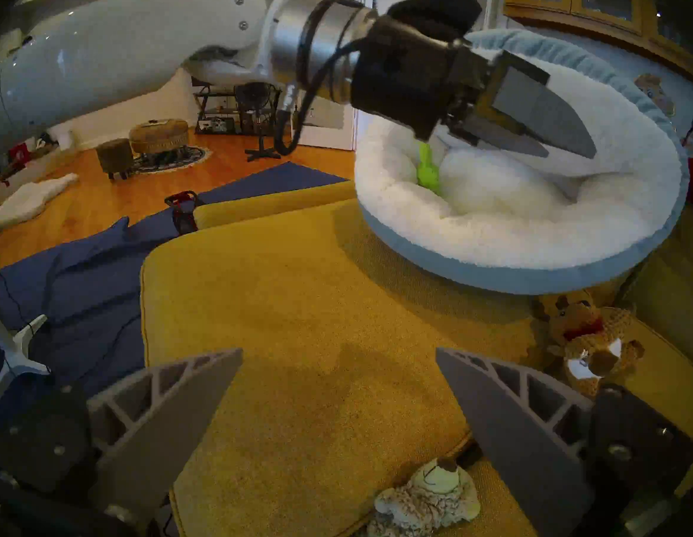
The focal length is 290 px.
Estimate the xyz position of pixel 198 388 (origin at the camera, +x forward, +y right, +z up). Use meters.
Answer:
(0.078, -0.043, -0.035)

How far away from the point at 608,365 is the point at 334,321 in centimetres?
30.7

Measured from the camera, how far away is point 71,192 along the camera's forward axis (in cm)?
237.0

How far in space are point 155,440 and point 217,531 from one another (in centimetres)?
24.2

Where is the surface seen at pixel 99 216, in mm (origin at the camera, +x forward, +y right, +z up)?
(1994, -1944, 415)

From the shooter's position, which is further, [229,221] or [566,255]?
[229,221]

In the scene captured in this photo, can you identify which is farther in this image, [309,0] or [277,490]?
[277,490]

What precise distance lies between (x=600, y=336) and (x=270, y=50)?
445 millimetres

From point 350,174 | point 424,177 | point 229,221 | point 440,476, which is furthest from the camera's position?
point 350,174

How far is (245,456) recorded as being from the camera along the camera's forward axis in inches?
9.58

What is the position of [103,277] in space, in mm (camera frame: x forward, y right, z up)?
(1393, -1326, -45)

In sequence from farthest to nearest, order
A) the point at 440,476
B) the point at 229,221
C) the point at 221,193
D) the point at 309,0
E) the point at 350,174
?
1. the point at 350,174
2. the point at 221,193
3. the point at 229,221
4. the point at 440,476
5. the point at 309,0

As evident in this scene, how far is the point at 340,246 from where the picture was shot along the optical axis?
0.518 m

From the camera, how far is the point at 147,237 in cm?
166.7

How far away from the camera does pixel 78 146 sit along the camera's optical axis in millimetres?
3345

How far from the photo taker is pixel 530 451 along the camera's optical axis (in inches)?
2.36

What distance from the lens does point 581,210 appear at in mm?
318

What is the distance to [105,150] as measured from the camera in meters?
2.355

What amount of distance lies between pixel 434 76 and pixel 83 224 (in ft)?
8.904

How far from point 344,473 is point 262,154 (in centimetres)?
340.1

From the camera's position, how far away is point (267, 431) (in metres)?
0.261

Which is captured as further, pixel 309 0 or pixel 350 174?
pixel 350 174

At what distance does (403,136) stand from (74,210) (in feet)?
9.389
